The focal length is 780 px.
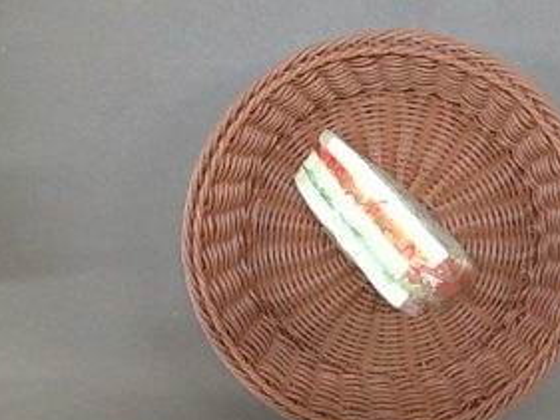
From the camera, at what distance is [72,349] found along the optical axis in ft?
2.069

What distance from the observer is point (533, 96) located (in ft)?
1.683

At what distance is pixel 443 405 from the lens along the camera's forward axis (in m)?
0.556

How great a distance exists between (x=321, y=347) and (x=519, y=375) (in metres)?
0.150

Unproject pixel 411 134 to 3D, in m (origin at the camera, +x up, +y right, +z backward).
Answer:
(0.055, 0.098, -0.568)

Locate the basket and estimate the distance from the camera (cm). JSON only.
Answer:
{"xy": [391, 373], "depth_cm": 58.4}

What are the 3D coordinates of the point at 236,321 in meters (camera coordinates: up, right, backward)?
(-0.083, -0.031, -0.573)

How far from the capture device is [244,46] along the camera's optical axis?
1.952ft

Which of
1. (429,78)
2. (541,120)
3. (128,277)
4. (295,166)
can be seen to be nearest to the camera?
(541,120)

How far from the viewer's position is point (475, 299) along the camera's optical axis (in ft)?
1.872

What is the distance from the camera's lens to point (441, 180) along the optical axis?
0.566 m

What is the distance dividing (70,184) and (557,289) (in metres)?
0.377

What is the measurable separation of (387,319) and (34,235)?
0.283 meters

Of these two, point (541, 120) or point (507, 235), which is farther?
point (507, 235)

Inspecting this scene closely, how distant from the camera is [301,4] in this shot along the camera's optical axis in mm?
587

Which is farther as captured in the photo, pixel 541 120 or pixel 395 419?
pixel 395 419

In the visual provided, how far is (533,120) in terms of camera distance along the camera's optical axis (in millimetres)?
519

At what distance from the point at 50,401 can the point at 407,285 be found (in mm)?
331
